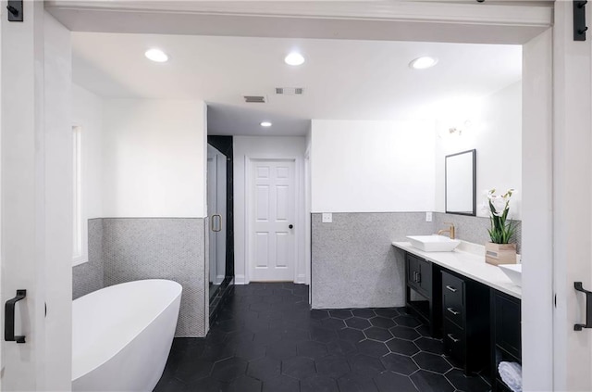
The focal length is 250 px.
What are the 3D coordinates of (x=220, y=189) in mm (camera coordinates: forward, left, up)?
(4020, 1198, 103)

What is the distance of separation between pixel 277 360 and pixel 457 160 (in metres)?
2.72

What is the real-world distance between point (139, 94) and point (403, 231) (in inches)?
128

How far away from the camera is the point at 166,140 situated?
2525 millimetres

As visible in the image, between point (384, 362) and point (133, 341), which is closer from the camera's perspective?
point (133, 341)

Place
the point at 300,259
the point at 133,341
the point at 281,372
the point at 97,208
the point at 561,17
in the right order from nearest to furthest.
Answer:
the point at 561,17
the point at 133,341
the point at 281,372
the point at 97,208
the point at 300,259

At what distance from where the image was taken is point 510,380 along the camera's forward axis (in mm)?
1541

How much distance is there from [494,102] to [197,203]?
117 inches

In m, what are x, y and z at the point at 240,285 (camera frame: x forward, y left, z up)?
(3.98, 0.87, -1.41)

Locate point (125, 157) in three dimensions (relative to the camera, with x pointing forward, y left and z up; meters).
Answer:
(2.51, 1.69, 0.38)

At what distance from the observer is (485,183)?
244 centimetres

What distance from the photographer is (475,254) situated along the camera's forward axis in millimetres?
2500

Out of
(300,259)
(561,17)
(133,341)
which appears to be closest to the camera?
(561,17)

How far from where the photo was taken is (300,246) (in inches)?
162

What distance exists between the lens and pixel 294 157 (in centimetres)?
407

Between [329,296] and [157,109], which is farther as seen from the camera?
[329,296]

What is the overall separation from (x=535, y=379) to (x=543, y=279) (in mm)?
384

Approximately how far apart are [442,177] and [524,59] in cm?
224

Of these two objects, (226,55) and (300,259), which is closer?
(226,55)

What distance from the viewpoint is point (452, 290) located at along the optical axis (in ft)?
6.93

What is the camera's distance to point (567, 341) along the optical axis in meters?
0.87

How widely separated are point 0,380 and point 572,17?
2.23 metres

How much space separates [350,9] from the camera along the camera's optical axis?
87cm
